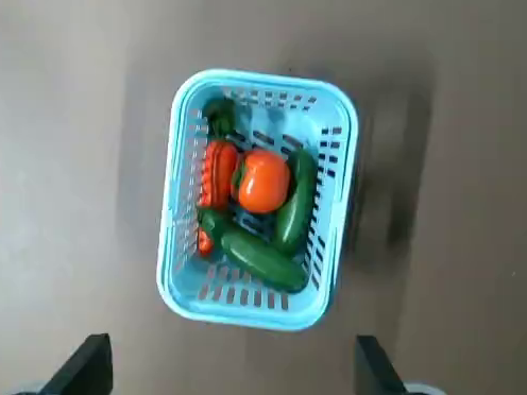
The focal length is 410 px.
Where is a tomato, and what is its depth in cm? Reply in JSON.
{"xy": [261, 182], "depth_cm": 51.7}
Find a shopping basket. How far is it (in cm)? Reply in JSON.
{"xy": [333, 141], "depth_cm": 49.4}
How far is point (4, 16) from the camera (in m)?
0.570
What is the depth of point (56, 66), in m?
0.578
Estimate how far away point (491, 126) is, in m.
0.579
